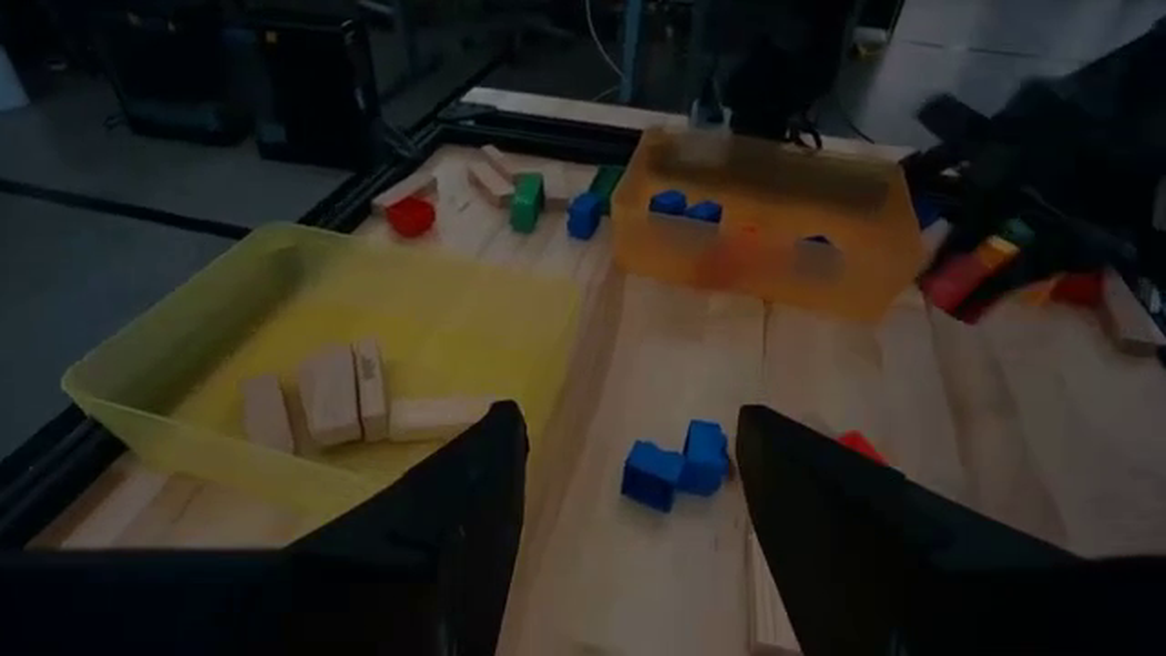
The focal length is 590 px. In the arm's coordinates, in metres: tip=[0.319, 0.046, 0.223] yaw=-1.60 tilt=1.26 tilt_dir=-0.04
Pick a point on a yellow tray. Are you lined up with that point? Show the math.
Yellow tray: at (410, 347)
Where the gripper would land if lowered vertically: below the picture
Error right in the picture ≈ -0.136 m
Error up in the picture ≈ 0.272 m
Picture right, in the arm's axes = (cos(yaw), sin(yaw)) = (cos(-1.60), sin(-1.60)) = (-0.029, -1.000)
Picture up, in the arm's axes = (-sin(yaw), cos(yaw)) = (1.000, -0.029)
Move = error right × picture right + error up × picture up = -0.136 × (-0.029, -1.000) + 0.272 × (1.000, -0.029) = (0.276, 0.128) m
Goal = tip + move = (0.319, 0.046) + (0.276, 0.128) = (0.595, 0.174) m
Distance to move = √(0.276² + 0.128²) = 0.304 m
Lined up (within 0.02 m)? 0.304 ≥ 0.02, so no
